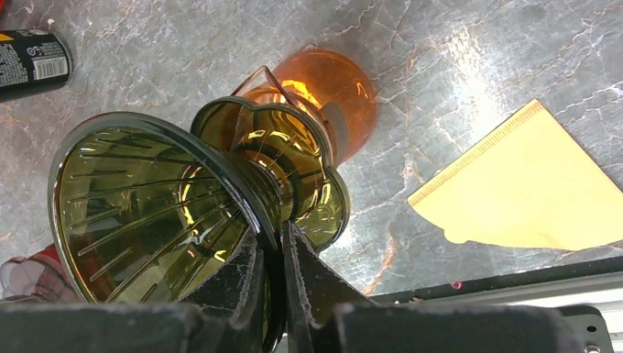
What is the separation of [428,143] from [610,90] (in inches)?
4.47

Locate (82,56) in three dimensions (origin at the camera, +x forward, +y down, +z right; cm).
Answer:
(35.5, -11.3, -21.5)

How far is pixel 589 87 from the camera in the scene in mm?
268

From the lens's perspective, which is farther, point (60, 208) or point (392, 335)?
point (60, 208)

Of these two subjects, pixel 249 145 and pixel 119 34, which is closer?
pixel 249 145

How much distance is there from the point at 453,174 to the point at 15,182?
486mm

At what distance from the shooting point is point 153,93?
1.153 ft

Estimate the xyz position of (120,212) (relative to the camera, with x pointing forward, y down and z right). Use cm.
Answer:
(16.9, 1.6, -8.5)

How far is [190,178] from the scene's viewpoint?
18.4cm

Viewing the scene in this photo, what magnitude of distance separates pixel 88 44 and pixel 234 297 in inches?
14.21

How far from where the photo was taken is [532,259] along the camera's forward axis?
321 millimetres

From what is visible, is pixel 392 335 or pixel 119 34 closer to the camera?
pixel 392 335

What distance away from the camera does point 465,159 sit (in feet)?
0.998

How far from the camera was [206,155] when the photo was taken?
0.122 m

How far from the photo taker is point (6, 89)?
0.300 metres

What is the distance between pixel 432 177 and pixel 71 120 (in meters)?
0.354

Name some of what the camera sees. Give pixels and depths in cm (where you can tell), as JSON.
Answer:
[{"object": "dark green transparent dripper", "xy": [158, 211]}, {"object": "brown paper filter", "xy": [534, 188], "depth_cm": 30.0}, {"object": "amber glass carafe", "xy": [333, 92]}]

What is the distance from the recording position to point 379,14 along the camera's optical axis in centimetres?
28.2
